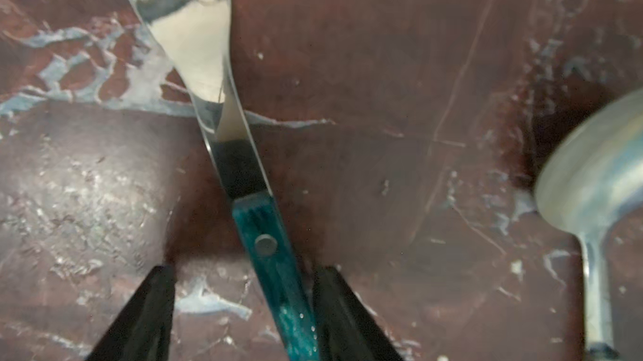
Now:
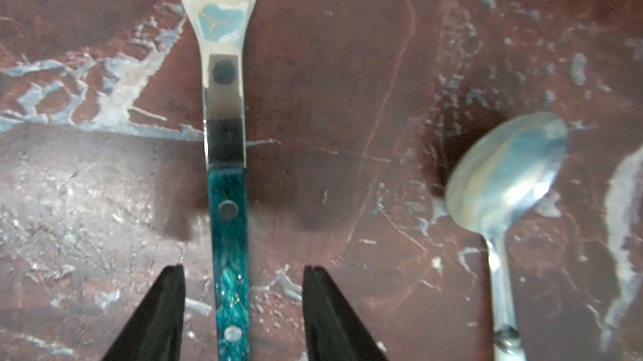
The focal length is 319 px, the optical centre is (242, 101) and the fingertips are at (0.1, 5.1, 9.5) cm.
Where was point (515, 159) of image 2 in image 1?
[629, 145]
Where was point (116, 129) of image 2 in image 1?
[147, 108]
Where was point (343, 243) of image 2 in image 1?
[405, 242]
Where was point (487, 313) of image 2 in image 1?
[577, 328]
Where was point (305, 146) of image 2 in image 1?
[364, 127]
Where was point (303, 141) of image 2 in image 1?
[363, 121]
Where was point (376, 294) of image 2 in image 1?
[442, 302]
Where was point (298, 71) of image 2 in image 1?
[358, 37]
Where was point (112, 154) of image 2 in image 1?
[142, 136]
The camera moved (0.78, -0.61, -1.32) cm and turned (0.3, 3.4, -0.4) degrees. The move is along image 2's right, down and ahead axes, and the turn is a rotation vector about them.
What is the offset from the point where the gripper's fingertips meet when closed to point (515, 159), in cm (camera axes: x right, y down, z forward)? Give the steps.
Match in image 1: (629, 145)
Lens distortion: small
With the camera's turn undone = (629, 145) rotated by (-0.3, -3.4, 0.4) degrees = (585, 146)
Disparity in x = 585 − 515 = 70 px
Pixels from centre = 585 − 242 = 343 px
Depth = (focal length × move right − pixels from centre × move ahead) ÷ disparity = (319 × 0.78 − 343 × (-1.32)) ÷ 70 = (248.82 − (-452.76)) ÷ 70 = 701.58 ÷ 70 = 10.0 cm
Right of the camera = (x − centre x) × depth ÷ focal length = (515 − 242) × 10.0 ÷ 319 = 8.6 cm
Down from the camera = (y − centre y) × depth ÷ focal length = (159 − 101) × 10.0 ÷ 319 = 1.8 cm
Offset = (right, down, depth) − fingertips = (8.6, 1.8, 10.0) − (0.1, 5.1, 9.5) = (8.5, -3.3, 0.5) cm
Would closing now pinch that exact spot? no
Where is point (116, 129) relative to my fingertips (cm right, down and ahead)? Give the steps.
Match in image 1: (147, 108)
Lens distortion: small
With the camera's turn undone = (147, 108) rotated by (-0.3, -3.4, 0.4) degrees = (126, 109)
Disparity in y = 109 − 129 = -20 px
Pixels from centre = 109 − 101 = 8 px
Depth = (focal length × move down − pixels from centre × move ahead) ÷ disparity = (319 × (-0.61) − 8 × (-1.32)) ÷ (-20) = (-194.59 − (-10.56)) ÷ (-20) = -184.03 ÷ (-20) = 9.2 cm
Right of the camera = (x − centre x) × depth ÷ focal length = (116 − 242) × 9.2 ÷ 319 = -3.6 cm
Down from the camera = (y − centre y) × depth ÷ focal length = (129 − 101) × 9.2 ÷ 319 = 0.8 cm
Offset = (right, down, depth) − fingertips = (-3.6, 0.8, 9.2) − (0.1, 5.1, 9.5) = (-3.7, -4.3, -0.3) cm
Would closing now pinch that exact spot? no
